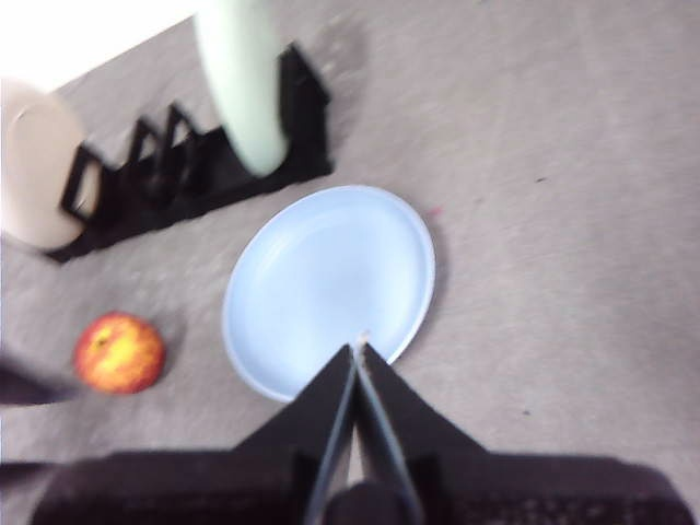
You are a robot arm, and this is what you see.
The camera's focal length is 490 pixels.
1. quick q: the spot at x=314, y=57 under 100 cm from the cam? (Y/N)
Y
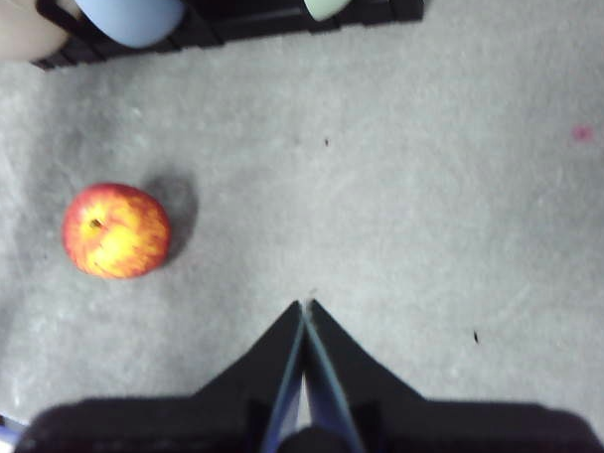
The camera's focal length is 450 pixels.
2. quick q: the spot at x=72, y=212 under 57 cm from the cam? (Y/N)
Y
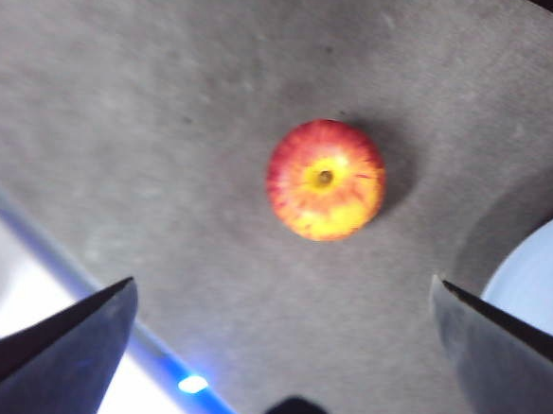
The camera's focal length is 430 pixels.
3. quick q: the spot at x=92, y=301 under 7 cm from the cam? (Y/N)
N
